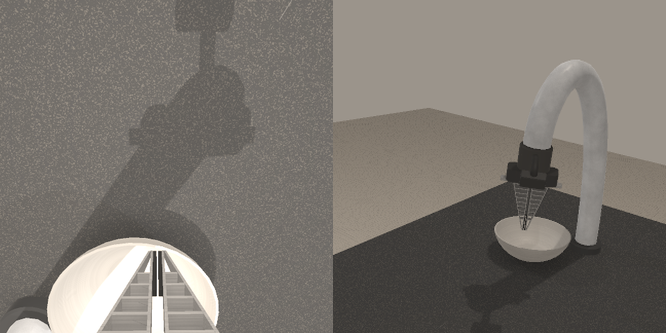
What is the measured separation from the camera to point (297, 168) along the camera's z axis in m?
0.30

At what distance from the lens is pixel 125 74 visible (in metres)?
0.25

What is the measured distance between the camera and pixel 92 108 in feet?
0.85

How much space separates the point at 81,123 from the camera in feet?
0.86

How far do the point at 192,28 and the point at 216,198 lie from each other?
193 mm

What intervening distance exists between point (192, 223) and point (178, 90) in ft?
0.54

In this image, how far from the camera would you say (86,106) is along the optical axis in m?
0.26

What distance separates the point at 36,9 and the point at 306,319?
0.54 m

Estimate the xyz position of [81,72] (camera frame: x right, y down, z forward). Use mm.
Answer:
(-90, -99, 248)

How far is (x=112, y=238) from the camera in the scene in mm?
307

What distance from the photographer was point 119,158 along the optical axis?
27.7 cm

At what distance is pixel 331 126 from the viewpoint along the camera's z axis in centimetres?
28.4

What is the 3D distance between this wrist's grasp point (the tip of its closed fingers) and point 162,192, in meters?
0.13

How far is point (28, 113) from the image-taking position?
0.26 metres

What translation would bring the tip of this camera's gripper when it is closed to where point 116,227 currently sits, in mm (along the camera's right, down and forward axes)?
(-58, 16, 135)

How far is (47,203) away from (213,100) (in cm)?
23.3

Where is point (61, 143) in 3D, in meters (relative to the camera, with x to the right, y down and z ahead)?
(-0.121, -0.026, 0.267)

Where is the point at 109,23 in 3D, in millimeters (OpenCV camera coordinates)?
(-57, -144, 237)

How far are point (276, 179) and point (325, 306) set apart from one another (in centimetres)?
23.1

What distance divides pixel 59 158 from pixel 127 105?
0.10 meters
